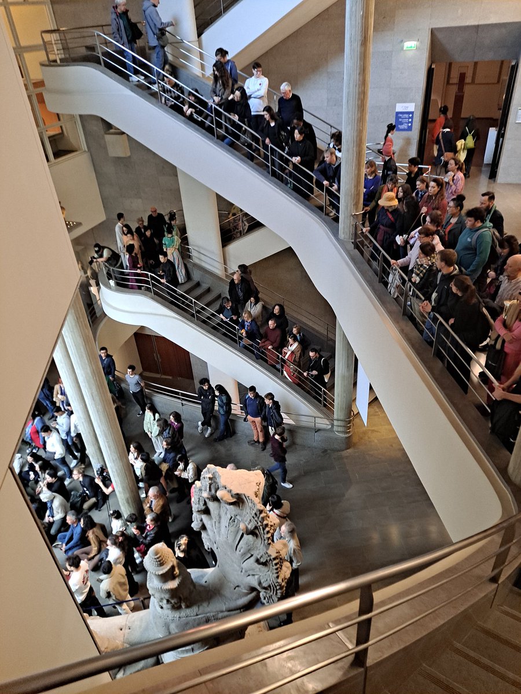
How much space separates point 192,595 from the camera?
3734 mm

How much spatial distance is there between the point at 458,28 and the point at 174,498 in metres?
10.3

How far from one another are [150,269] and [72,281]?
6.26 m

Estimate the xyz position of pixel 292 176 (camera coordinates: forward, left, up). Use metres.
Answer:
(7.68, -0.51, 2.77)

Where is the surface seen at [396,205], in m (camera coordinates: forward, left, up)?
(5.64, -1.63, 1.69)

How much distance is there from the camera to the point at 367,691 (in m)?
1.88

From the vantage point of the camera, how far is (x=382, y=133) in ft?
34.0

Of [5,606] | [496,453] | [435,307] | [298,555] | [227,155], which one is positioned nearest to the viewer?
[5,606]

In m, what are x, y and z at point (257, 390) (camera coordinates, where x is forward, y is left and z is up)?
(9.44, 0.06, -0.87)

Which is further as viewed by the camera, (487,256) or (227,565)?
(487,256)

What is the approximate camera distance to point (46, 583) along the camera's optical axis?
292 cm

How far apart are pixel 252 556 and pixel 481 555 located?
5.26 feet

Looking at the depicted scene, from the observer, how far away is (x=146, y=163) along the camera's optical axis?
37.6 ft

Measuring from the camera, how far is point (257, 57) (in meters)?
10.4

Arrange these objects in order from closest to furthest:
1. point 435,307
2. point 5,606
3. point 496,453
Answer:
point 5,606
point 496,453
point 435,307

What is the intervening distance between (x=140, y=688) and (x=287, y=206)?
22.8ft

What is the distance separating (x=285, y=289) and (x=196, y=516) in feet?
28.6

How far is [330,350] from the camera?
36.9 feet

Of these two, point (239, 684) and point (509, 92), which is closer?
point (239, 684)

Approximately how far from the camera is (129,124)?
862 centimetres

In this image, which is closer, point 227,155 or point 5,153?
point 5,153

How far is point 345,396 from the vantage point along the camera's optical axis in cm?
876

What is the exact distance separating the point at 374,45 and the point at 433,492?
922cm
